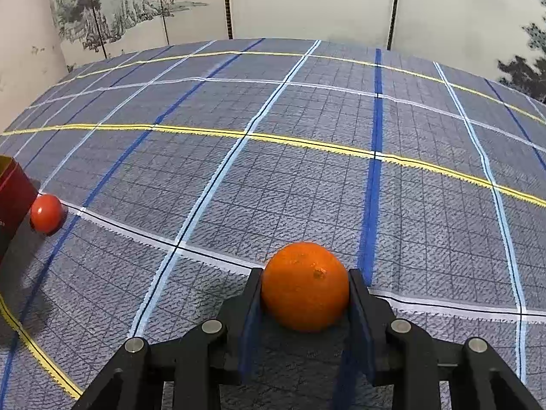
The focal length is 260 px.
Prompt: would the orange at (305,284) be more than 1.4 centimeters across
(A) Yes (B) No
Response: A

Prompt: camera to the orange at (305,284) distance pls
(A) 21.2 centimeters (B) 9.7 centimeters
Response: B

